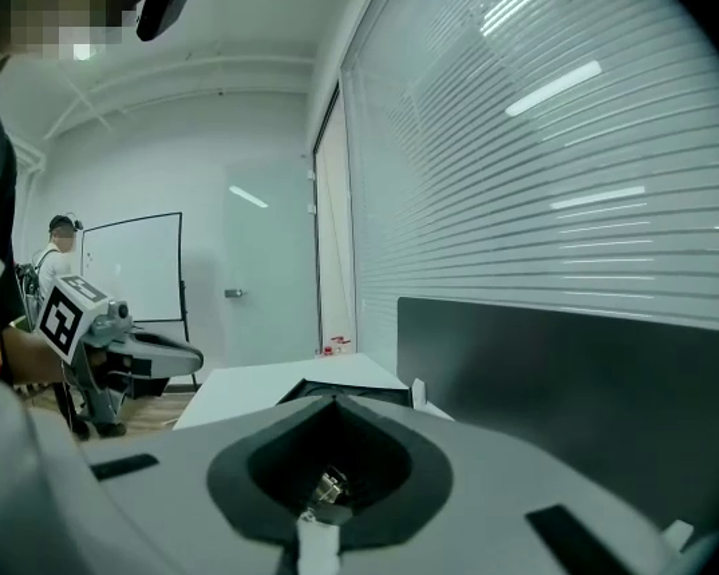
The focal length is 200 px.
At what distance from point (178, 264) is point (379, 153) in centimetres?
162.2

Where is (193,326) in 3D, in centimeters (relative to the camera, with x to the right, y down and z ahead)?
(-155.2, 36.1, 150.3)

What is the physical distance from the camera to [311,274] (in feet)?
5.93

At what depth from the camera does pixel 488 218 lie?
0.34 m

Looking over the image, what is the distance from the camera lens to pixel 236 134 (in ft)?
5.19

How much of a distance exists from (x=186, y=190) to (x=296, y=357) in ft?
6.56

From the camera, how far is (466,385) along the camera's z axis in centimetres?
33.5

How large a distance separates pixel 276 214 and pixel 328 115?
37.42 inches

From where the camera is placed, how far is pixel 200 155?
1477 millimetres

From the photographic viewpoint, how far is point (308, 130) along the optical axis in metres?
1.70

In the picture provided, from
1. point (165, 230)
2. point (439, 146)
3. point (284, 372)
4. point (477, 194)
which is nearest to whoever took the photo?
point (477, 194)

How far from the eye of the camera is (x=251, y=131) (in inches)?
64.04

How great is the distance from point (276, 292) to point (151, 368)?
1.69 m

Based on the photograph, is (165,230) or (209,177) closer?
(165,230)

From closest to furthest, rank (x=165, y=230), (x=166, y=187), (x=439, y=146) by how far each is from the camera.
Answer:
(x=439, y=146)
(x=165, y=230)
(x=166, y=187)

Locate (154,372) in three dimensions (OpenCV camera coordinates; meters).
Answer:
(-0.214, 0.089, 0.138)

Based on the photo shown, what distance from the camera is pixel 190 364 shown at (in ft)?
0.54

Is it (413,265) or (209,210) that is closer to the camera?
(413,265)

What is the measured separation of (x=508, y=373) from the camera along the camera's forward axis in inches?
10.30

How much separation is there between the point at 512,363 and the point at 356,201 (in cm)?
81.2

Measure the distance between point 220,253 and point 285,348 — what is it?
3.578 feet

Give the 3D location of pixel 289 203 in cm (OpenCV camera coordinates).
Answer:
(-63.5, -79.3, 174.7)
